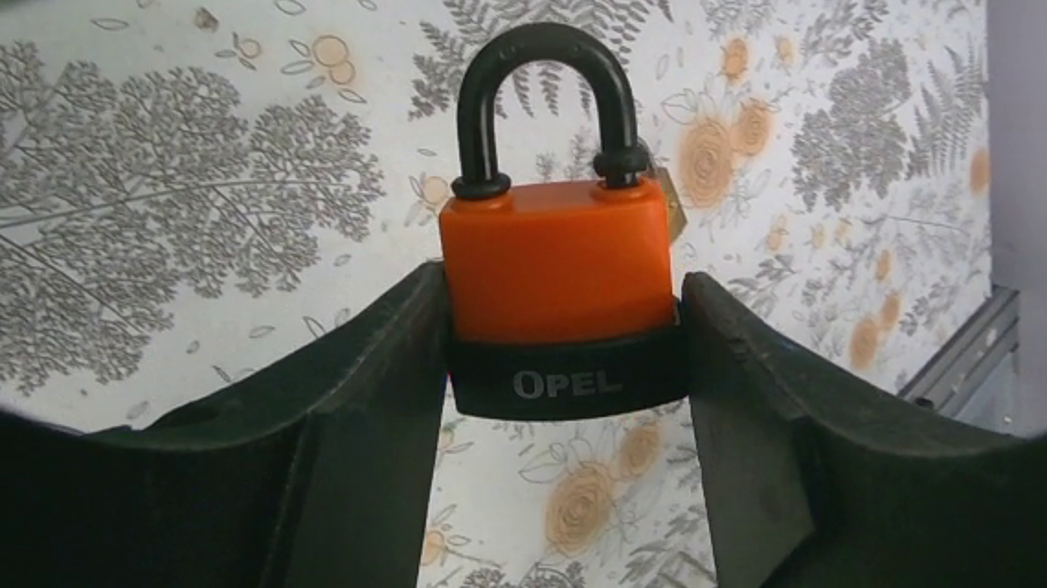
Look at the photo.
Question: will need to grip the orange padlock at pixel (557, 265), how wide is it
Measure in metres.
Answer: I'd estimate 0.040 metres.

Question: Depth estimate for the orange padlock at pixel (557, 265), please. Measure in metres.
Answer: Its depth is about 0.128 metres.

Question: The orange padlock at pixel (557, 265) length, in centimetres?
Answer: Roughly 7.1 centimetres.

